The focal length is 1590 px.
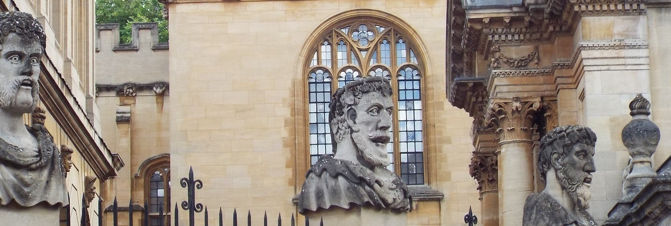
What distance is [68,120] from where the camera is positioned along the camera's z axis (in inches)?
1266

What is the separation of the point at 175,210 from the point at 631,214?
326 inches

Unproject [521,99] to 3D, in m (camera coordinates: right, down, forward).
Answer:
(3.01, -0.21, 25.89)

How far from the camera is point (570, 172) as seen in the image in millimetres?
13512

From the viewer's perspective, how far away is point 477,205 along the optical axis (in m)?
40.0

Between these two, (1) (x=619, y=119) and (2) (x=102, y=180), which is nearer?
(1) (x=619, y=119)

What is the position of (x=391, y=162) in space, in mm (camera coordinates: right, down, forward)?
(1452, 1271, 41102)

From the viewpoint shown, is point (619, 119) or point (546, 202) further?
point (619, 119)

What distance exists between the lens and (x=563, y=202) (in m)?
13.5

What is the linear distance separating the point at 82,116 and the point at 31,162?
79.2 ft

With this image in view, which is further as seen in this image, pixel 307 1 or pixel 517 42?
pixel 307 1

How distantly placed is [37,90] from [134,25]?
3934cm

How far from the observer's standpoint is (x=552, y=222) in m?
13.2

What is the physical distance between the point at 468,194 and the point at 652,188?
78.3 ft

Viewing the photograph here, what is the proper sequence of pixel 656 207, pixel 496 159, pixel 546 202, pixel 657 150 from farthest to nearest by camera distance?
pixel 496 159, pixel 657 150, pixel 656 207, pixel 546 202

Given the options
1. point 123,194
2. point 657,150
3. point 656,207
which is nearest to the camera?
point 656,207

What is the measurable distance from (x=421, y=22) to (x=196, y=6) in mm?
5836

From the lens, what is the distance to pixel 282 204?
3971 cm

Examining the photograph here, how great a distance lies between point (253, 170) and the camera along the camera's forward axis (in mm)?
39939

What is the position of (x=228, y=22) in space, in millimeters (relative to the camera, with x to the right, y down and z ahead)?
(-2746, -2320, 40605)

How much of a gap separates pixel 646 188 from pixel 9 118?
8.50 m

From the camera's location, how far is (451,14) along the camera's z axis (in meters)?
28.4

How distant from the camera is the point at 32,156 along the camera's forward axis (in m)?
10.6
